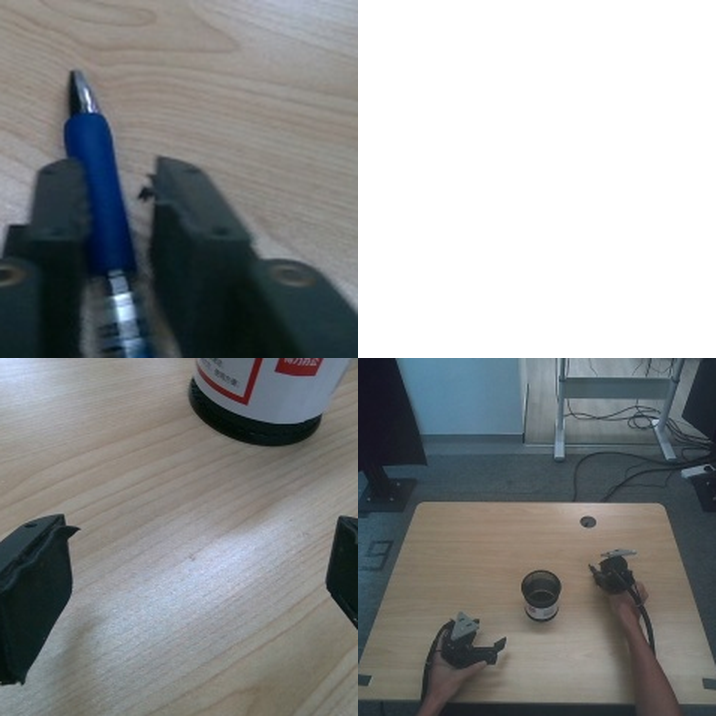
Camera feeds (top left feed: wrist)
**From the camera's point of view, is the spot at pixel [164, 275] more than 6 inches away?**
no

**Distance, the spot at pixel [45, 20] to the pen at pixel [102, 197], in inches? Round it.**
3 inches

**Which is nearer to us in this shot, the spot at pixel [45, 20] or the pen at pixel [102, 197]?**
the pen at pixel [102, 197]

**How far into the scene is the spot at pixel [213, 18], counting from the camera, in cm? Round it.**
15 centimetres

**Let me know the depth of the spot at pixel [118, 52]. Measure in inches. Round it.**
5 inches

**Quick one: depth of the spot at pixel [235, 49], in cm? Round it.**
14 centimetres

